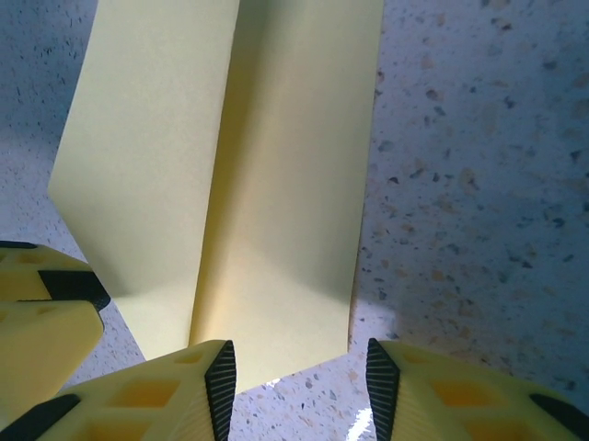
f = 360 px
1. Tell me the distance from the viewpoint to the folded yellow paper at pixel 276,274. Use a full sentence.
The folded yellow paper at pixel 276,274 is at a depth of 12.0 cm.
